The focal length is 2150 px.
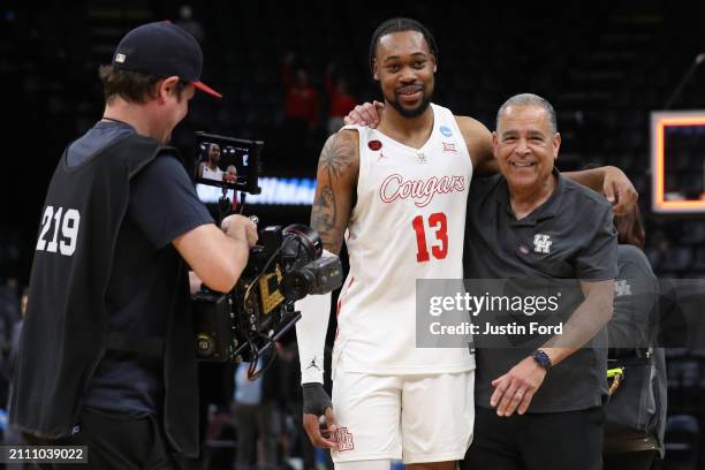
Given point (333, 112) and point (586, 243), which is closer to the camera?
point (586, 243)

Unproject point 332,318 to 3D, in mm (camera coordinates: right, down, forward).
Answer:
(-234, 971, 25023)

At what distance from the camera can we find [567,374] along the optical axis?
7869 mm

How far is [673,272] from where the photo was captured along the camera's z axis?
25.7 meters

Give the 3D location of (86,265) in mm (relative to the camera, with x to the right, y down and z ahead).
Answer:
(-746, 86, 6049)

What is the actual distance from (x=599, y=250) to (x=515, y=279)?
0.33 metres

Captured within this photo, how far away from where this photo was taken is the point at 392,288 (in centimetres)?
818

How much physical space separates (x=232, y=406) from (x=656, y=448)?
50.4ft

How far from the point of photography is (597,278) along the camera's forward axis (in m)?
7.78

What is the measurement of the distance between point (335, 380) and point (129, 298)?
2286 mm

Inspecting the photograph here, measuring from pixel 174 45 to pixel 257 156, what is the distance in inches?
29.0

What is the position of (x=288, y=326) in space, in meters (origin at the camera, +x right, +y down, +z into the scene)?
(-0.21, 0.30, 7.14)

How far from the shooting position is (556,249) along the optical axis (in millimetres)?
7832

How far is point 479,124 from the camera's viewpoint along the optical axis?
867cm

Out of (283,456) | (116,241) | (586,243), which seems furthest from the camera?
(283,456)

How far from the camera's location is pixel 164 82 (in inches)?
251

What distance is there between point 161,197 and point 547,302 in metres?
2.25

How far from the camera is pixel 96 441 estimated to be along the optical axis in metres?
6.06

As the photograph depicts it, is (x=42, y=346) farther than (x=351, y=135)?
No

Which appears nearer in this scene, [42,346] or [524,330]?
[42,346]

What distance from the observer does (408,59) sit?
828 centimetres

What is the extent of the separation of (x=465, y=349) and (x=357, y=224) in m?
0.69

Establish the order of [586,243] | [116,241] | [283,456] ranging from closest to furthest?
[116,241], [586,243], [283,456]
